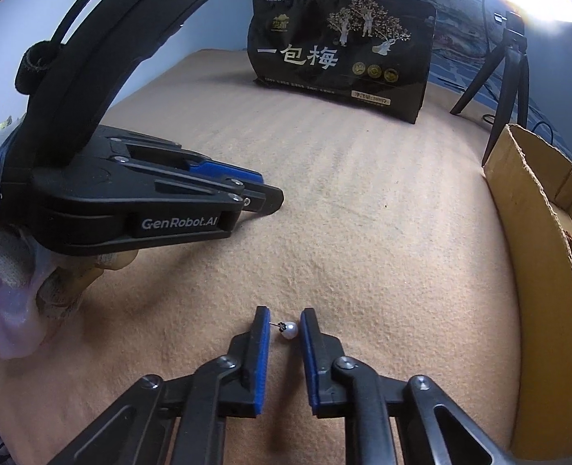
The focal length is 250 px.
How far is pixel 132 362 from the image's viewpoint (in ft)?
0.36

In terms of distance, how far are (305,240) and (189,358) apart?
9.7cm

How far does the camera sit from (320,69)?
0.26m

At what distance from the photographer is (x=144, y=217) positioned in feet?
0.22

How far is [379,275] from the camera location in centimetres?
13.6

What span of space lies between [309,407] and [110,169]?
12.9 centimetres

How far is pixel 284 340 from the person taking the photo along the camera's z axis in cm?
11.8

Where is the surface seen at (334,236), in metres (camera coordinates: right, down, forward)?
(0.030, 0.002, 0.154)

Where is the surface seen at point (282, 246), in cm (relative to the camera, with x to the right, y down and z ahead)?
(-0.2, 0.9, 15.2)

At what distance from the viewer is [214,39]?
0.50m

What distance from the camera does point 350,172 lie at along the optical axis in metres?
0.19

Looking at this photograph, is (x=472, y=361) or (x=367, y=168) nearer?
(x=472, y=361)

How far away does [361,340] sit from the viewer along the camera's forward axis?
0.12m

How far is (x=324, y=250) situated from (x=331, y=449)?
0.363ft

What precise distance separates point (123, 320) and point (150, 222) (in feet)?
0.33

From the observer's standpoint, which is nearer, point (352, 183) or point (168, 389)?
point (168, 389)

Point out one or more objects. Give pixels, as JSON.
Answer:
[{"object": "box", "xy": [541, 272]}]

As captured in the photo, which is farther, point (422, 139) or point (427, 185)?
point (422, 139)
